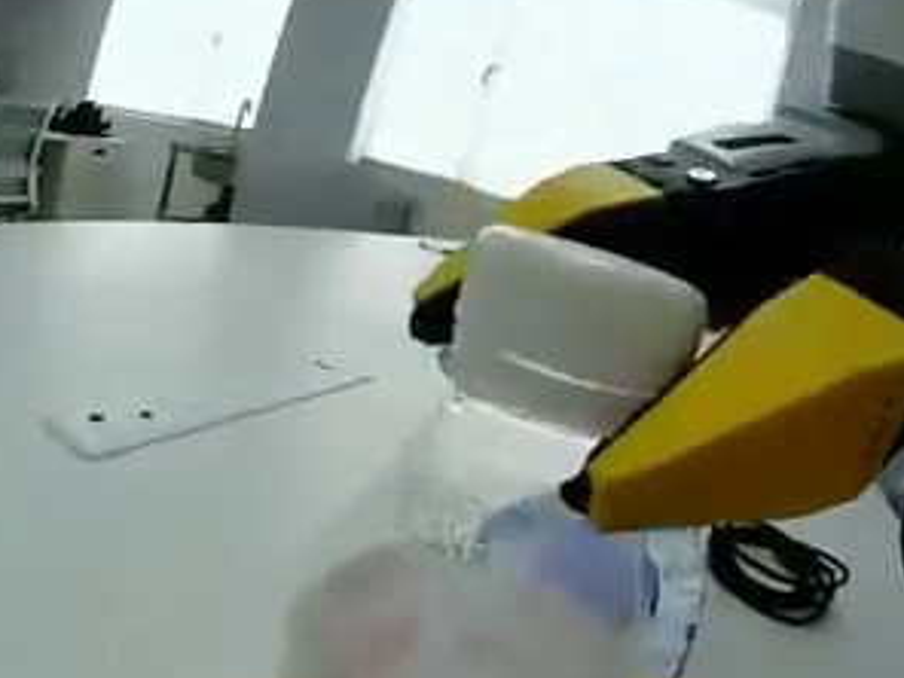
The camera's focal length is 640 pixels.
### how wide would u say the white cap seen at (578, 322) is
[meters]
About 0.027 meters across.

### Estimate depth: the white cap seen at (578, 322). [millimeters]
I'd estimate 72 millimeters.

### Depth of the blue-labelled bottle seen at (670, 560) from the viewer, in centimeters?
Somewhere near 36.4 centimeters.

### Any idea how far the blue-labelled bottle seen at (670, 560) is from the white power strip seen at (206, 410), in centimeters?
~30.8 centimeters

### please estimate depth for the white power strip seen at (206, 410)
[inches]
15.8 inches.

